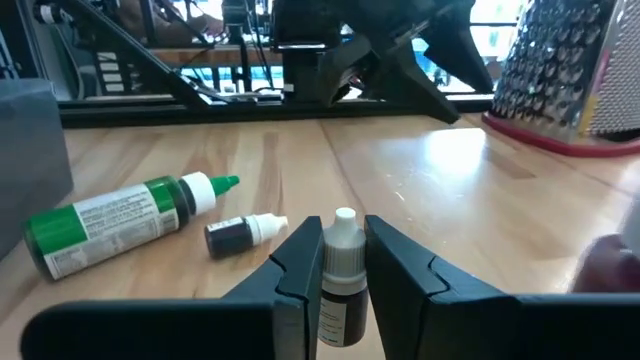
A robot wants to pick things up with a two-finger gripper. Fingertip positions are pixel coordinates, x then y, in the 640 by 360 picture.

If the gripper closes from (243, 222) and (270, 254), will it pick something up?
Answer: Yes

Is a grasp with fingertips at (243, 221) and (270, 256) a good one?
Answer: Yes

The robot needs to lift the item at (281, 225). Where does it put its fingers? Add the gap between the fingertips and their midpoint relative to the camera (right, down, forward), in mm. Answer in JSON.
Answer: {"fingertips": [[186, 257], [302, 219]], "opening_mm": 73, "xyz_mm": [-41, 36, 197]}

